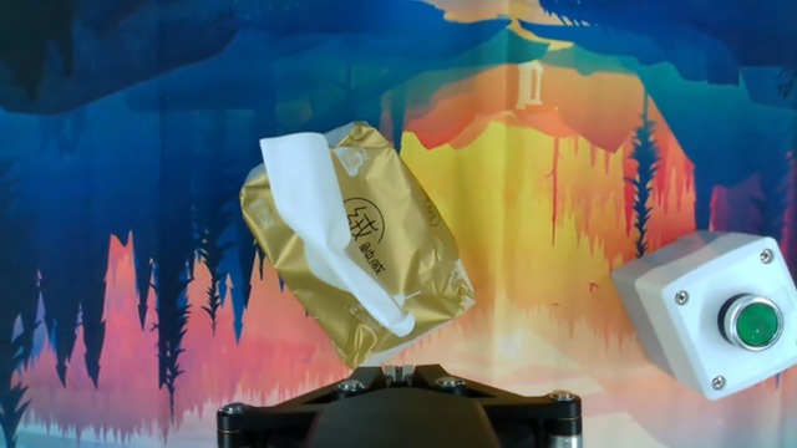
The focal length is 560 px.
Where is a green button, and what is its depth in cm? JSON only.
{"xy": [759, 325], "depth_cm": 29.4}
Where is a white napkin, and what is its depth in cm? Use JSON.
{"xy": [311, 198], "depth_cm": 28.0}
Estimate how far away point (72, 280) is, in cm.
36.4
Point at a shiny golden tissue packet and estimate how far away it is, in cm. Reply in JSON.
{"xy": [355, 237], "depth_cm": 30.9}
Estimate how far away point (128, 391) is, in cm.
36.9
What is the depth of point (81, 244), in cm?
36.3
